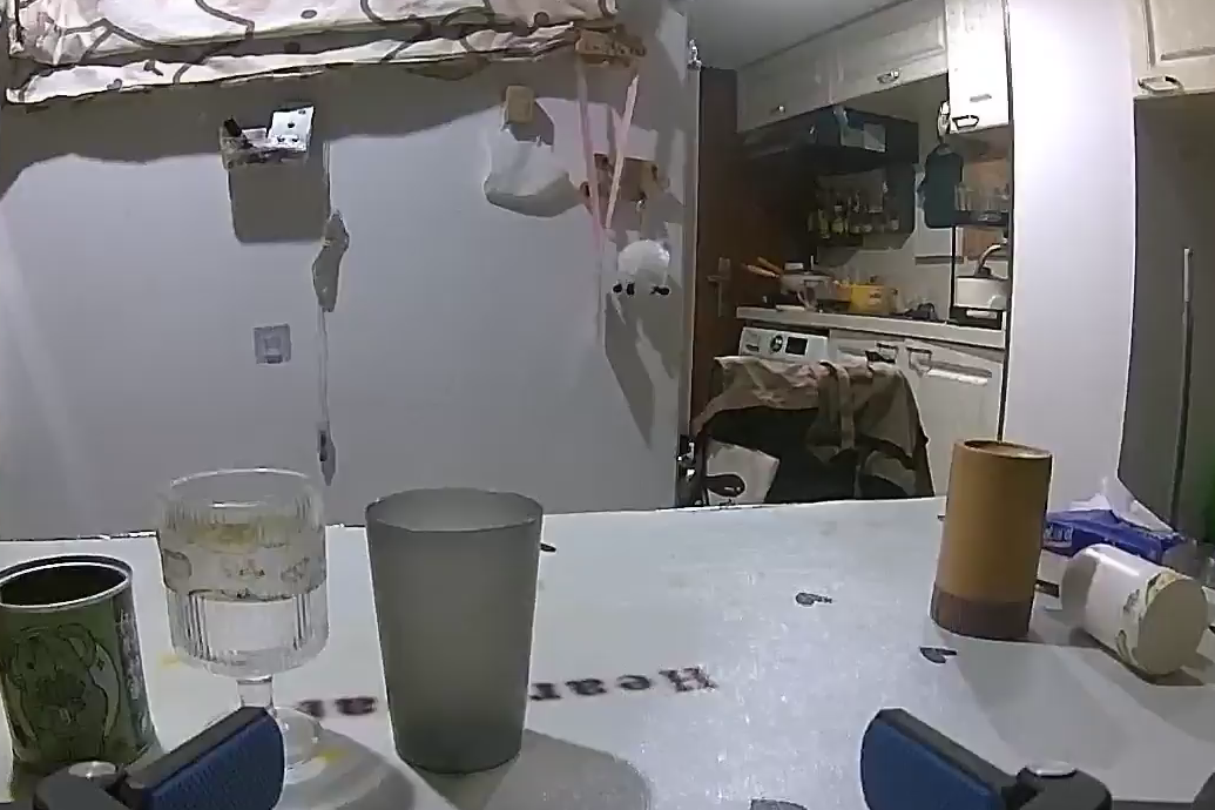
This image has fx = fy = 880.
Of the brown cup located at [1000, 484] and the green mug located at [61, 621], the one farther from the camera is the brown cup.
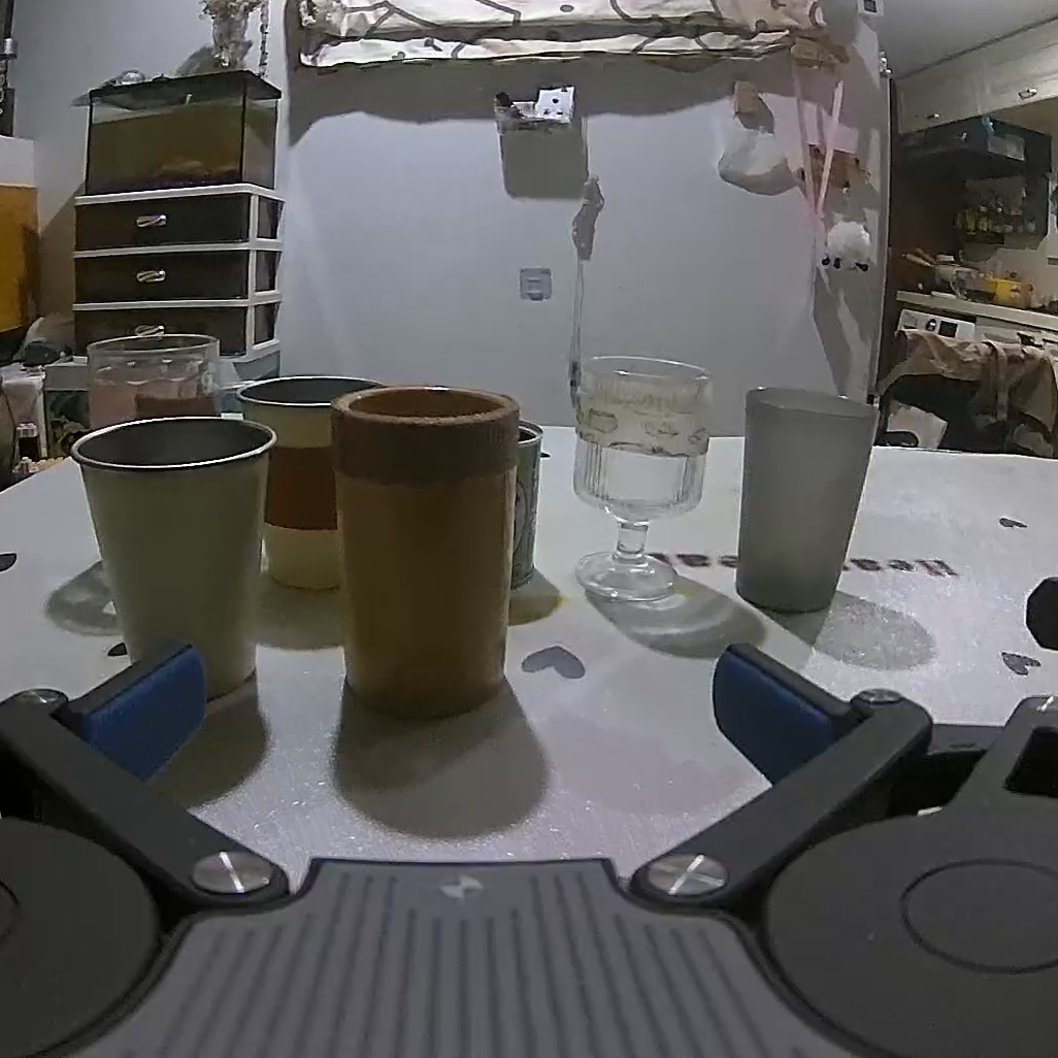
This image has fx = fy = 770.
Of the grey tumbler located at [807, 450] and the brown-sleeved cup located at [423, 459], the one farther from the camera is the grey tumbler.
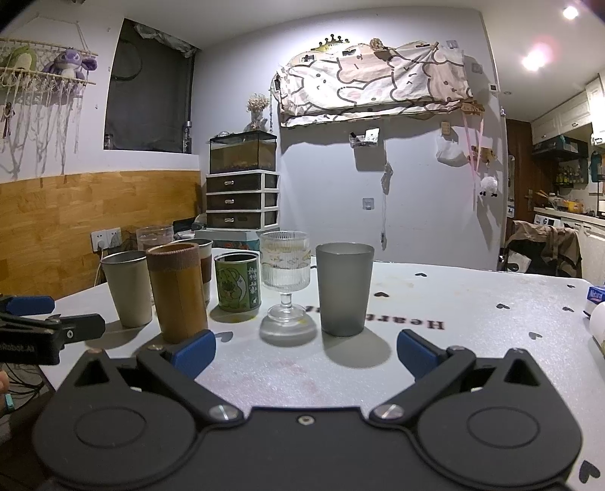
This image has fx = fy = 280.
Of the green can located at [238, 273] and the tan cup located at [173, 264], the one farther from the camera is the green can.
